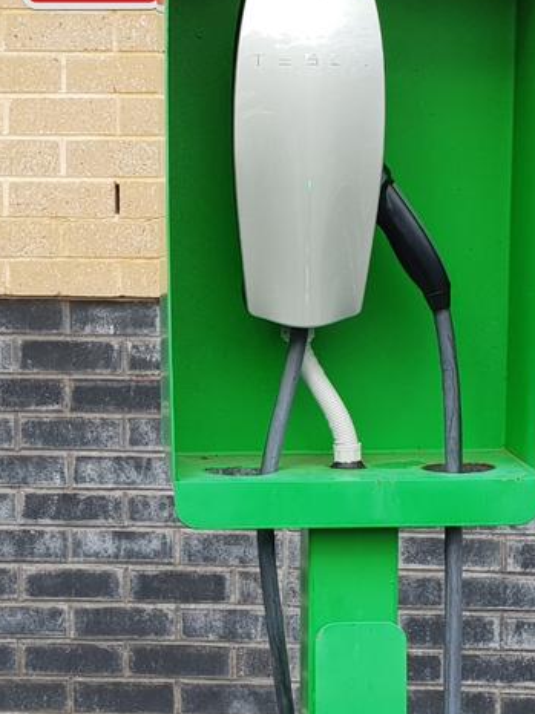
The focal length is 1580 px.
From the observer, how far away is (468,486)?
7.29 ft

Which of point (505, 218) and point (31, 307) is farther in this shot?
point (31, 307)

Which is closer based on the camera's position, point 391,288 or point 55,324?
point 391,288

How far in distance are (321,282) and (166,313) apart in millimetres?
258

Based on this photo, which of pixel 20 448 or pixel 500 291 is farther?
pixel 20 448

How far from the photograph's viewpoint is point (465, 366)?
2.51 m

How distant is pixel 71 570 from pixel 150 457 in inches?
16.3

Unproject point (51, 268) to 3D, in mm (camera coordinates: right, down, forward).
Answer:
(-617, -251, 4543)

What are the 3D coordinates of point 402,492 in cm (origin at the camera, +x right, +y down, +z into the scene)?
(19, 19, 223)

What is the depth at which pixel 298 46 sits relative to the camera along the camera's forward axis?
211cm

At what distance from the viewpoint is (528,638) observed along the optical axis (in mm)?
4554

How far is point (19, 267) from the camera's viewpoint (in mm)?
4552

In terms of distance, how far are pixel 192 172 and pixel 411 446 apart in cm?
55

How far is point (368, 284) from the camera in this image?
2.48 metres

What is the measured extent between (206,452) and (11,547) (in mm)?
2290

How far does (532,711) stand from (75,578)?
1.39 metres

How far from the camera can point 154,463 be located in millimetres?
4596

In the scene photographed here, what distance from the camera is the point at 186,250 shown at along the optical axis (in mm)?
2448

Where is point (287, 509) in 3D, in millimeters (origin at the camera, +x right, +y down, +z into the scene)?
(28, 213, 2208)

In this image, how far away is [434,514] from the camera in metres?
2.23

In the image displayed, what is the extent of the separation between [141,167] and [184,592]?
123 centimetres
